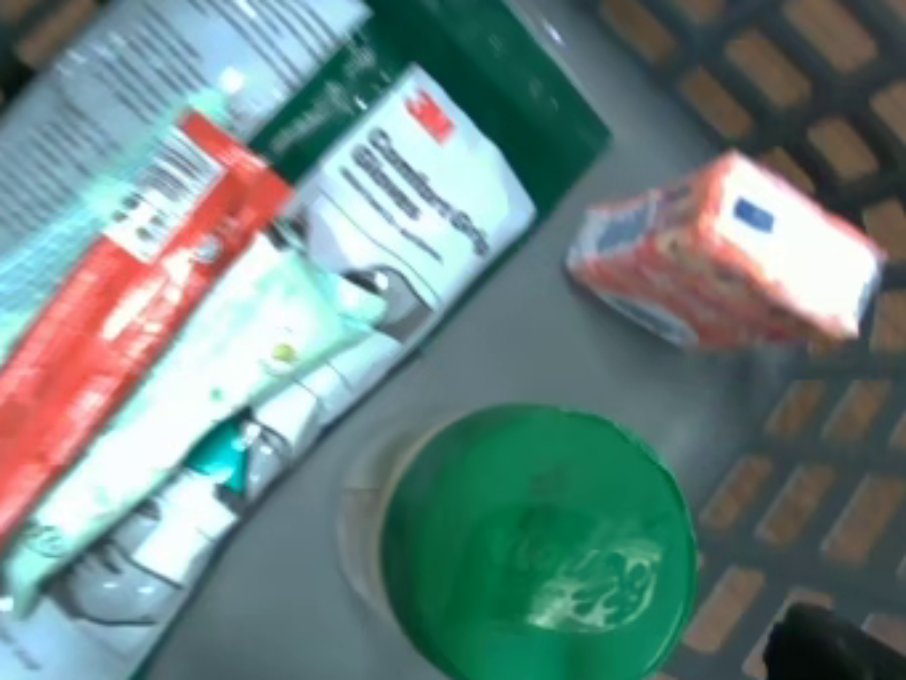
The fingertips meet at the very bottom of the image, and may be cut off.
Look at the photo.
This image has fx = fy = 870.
To center on the barcoded pouch near x=208, y=197, the arm must translate left.
To line up with the green round plastic container near x=538, y=532, the gripper must shift right.
Only counting the approach direction, the barcoded pouch near x=208, y=197 is forward of the fingertip plane by 5.5 inches.
In the gripper's camera frame, the direction toward the barcoded pouch near x=208, y=197 is up.
